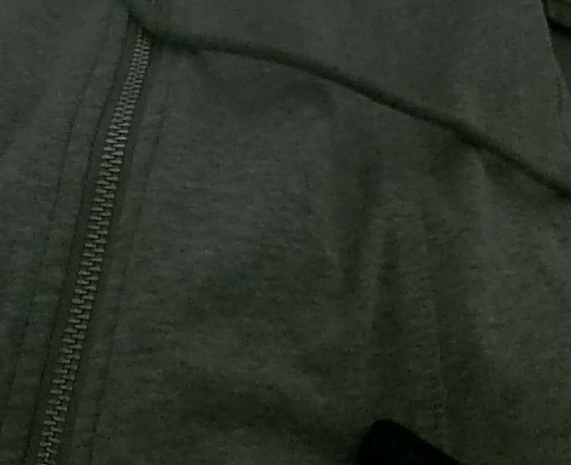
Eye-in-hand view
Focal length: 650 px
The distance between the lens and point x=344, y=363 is 0.15 m.
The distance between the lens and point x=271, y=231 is 0.17 m.
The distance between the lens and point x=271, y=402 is 0.15 m.
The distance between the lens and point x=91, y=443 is 0.13 m.
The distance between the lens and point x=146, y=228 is 0.16 m.
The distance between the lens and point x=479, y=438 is 0.15 m.
